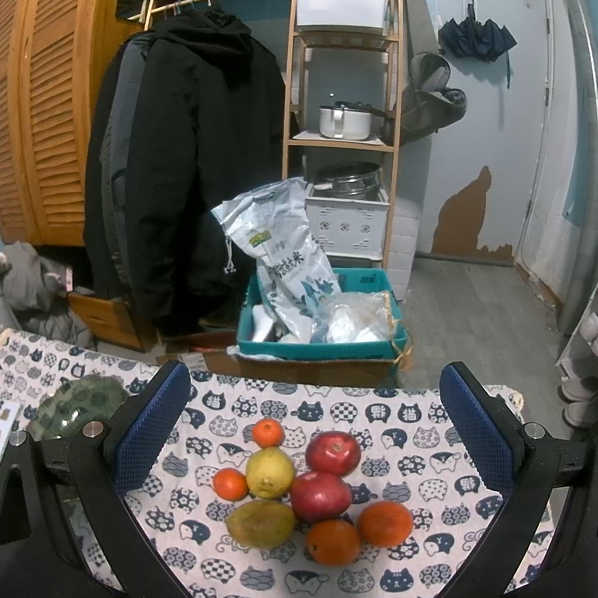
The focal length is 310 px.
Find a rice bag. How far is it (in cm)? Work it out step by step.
Pixel: (278, 256)
Edges: (254, 190), (319, 305)
Size in the image = sqrt((319 - 254)^2 + (305 - 190)^2) = 132 px
Actual size: about 28.7 cm
Distance from the camera = focal length * actual size / size in the image = 310 * 28.7 / 132 = 67.4 cm
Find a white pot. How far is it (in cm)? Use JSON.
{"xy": [344, 121], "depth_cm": 73.6}
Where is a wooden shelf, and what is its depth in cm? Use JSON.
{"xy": [343, 40], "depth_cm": 70.4}
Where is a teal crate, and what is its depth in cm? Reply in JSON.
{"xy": [321, 318], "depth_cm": 66.8}
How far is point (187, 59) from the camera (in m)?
0.528
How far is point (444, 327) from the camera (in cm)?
121.3
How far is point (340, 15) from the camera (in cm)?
53.8
